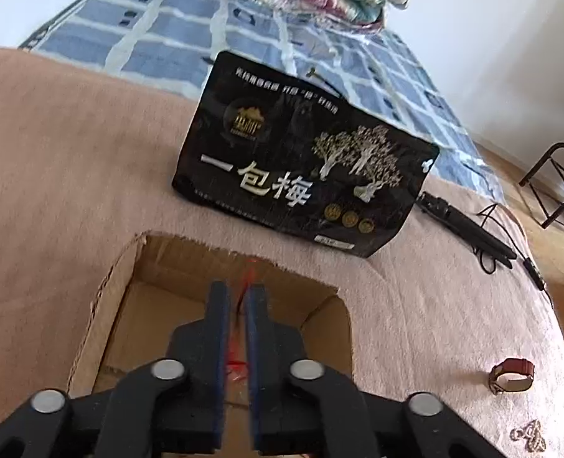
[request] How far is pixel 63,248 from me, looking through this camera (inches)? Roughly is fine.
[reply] ~11 in.
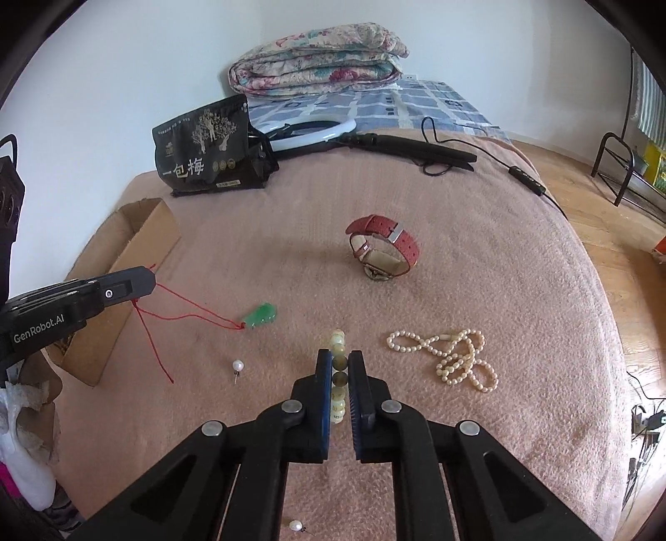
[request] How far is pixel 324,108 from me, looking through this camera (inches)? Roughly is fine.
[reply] ~26 in.
